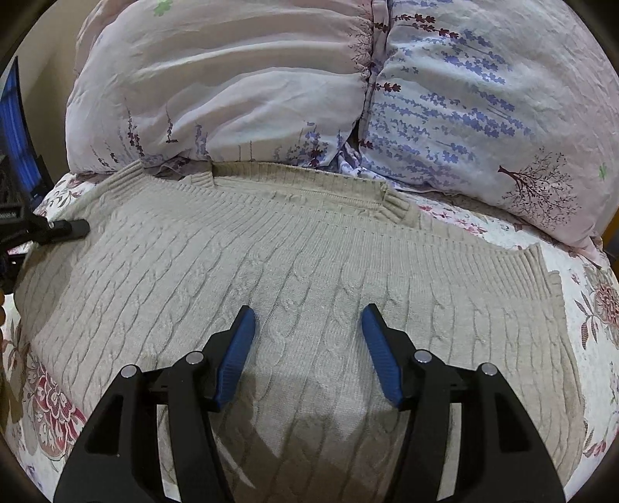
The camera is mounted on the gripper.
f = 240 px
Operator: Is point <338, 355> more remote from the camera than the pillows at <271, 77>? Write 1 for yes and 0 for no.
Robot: 0
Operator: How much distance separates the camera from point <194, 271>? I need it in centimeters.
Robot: 12.4 centimeters
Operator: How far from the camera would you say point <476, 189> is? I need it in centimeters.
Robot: 19.3 centimeters
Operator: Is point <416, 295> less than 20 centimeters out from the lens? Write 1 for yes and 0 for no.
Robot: 1
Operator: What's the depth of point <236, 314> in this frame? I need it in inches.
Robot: 4.2 inches
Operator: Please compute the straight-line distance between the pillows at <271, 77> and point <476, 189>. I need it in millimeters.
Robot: 220 millimeters
